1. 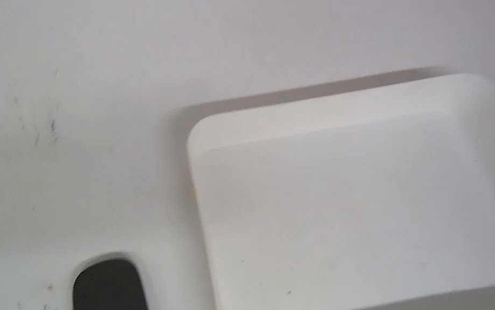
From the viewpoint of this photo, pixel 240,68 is thirty-eight centimetres away.
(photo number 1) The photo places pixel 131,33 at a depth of thirty-eight centimetres.
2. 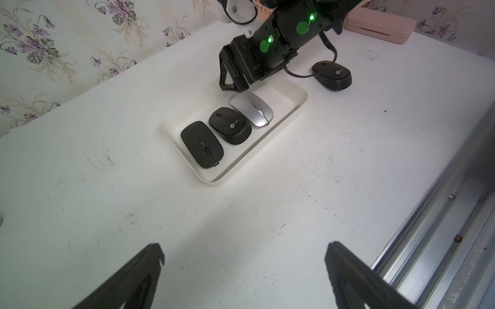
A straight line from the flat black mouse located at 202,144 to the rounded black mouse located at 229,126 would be six centimetres long.
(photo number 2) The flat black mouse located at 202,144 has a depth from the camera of thirty-four centimetres.
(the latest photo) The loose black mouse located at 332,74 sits thirty-nine centimetres from the camera.
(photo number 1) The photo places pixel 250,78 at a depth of thirty-eight centimetres.
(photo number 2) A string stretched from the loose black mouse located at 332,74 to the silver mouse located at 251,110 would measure twenty centimetres.
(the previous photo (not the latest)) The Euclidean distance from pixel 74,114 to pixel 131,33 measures eleven centimetres.
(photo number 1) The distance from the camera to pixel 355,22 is forty-two centimetres.
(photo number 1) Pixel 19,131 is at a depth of thirty-one centimetres.
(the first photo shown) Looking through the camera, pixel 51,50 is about thirty-five centimetres away.
